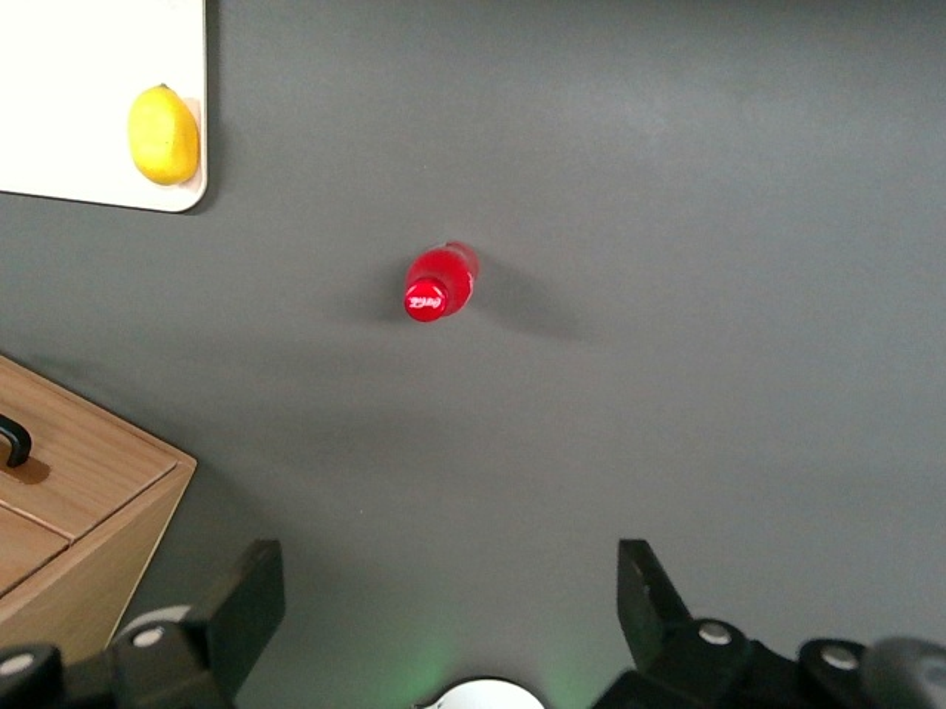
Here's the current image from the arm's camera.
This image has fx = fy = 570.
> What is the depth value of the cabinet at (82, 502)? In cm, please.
Approximately 48.0 centimetres
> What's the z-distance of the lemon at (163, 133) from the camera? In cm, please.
Approximately 48.1 centimetres
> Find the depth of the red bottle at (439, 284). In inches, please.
Approximately 14.8 inches
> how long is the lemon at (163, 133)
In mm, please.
Approximately 82 millimetres
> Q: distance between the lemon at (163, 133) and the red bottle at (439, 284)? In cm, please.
Approximately 30.2 centimetres
